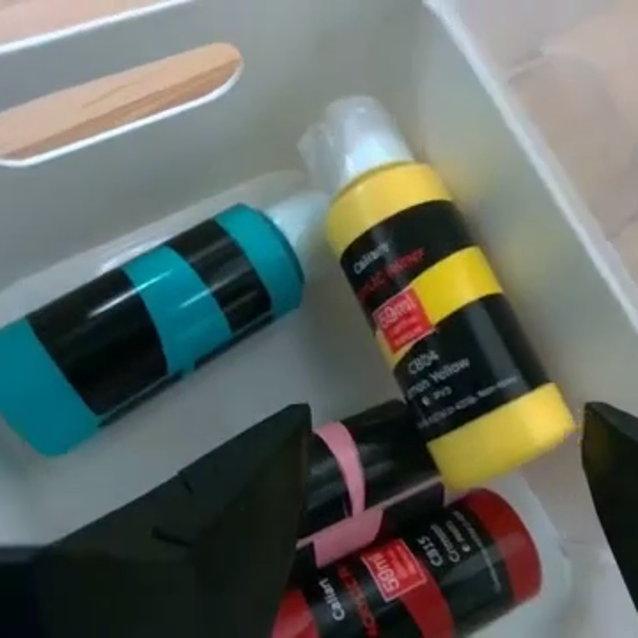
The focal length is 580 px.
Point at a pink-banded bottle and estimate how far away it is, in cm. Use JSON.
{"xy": [357, 456], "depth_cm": 14.5}
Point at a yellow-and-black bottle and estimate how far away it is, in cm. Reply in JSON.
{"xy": [436, 319], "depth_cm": 13.2}
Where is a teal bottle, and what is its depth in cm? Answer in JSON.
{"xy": [139, 328], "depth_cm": 13.1}
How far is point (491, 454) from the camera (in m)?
0.130
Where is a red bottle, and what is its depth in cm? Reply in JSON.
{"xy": [429, 567], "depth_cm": 14.8}
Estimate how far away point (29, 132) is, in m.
0.172
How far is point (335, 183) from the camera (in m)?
0.148
